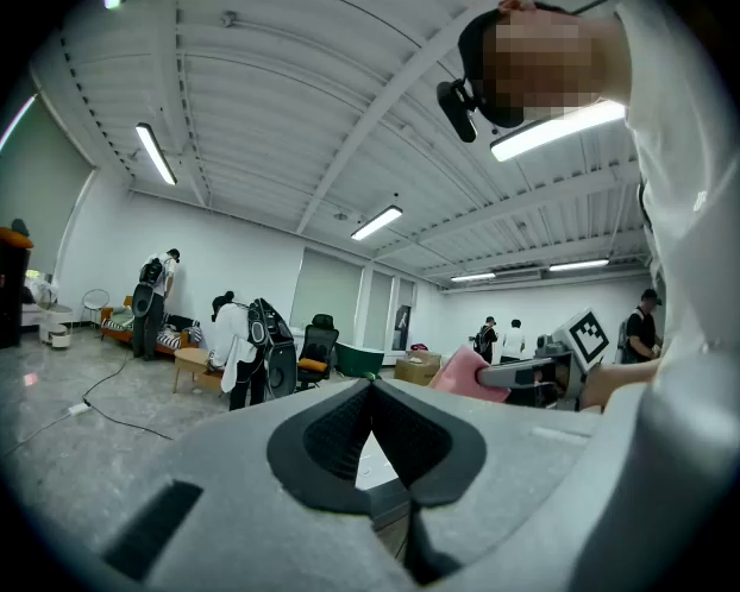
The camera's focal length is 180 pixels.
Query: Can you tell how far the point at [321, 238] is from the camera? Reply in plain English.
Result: 3.67 meters.
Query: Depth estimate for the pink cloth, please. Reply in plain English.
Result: I'd say 0.21 meters.
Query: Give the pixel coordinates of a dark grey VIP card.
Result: I don't see any dark grey VIP card in this image.
